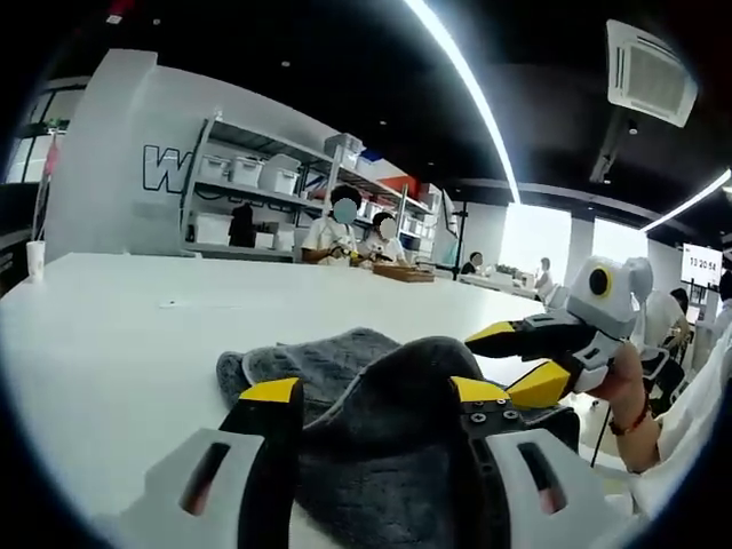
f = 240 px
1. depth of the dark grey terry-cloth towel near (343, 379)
0.24 metres
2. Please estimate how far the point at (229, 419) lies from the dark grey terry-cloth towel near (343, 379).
0.18 metres
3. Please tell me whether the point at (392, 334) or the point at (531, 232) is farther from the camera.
The point at (531, 232)
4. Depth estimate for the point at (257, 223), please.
2.71 metres
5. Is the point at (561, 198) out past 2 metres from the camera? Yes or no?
Yes
